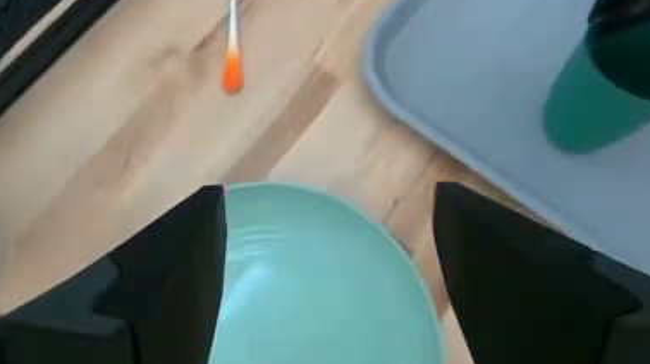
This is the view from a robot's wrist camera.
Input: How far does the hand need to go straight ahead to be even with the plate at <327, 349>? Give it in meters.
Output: 0.232 m
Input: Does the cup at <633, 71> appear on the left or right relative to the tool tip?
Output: right
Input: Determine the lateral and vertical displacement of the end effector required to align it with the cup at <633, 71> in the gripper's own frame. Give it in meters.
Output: right by 0.249 m; down by 0.054 m
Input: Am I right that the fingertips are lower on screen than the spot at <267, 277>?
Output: no
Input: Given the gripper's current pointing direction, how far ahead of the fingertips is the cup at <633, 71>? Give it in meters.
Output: 0.294 m
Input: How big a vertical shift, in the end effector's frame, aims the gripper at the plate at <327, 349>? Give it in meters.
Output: down by 0.252 m
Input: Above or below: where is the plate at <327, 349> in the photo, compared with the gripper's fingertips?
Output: below
